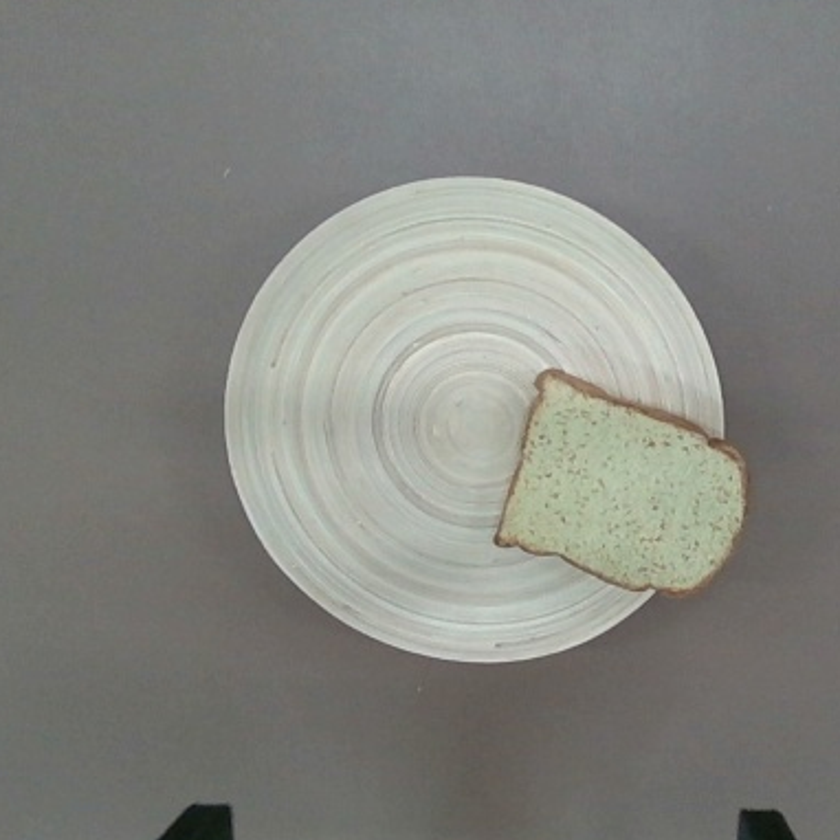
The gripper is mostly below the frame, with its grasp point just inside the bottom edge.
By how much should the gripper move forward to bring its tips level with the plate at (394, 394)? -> Roughly 37.5 centimeters
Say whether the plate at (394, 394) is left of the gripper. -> Yes
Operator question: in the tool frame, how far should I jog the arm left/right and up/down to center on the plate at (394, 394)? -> Left by 8.3 centimeters, up by 9.8 centimeters
